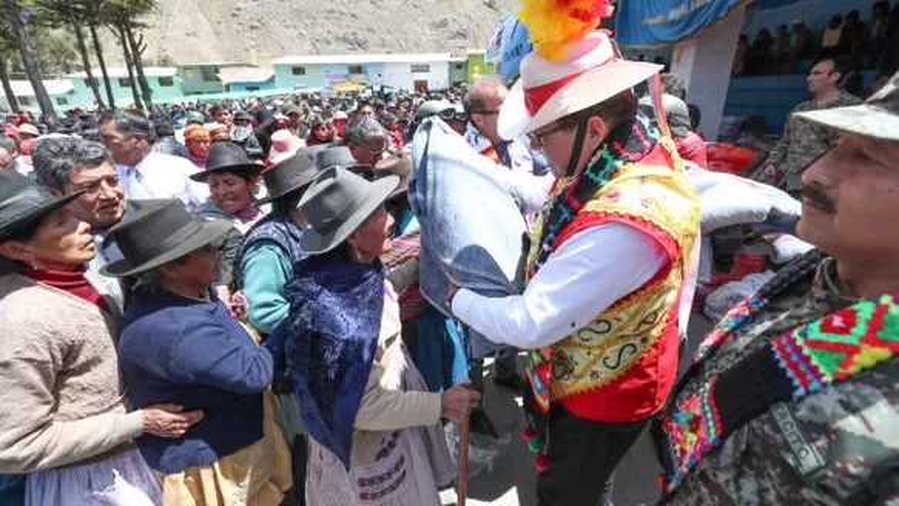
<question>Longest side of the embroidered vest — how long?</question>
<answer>676 mm</answer>
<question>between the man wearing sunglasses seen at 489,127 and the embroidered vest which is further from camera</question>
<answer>the man wearing sunglasses</answer>
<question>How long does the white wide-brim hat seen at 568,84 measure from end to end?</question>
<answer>377 mm</answer>
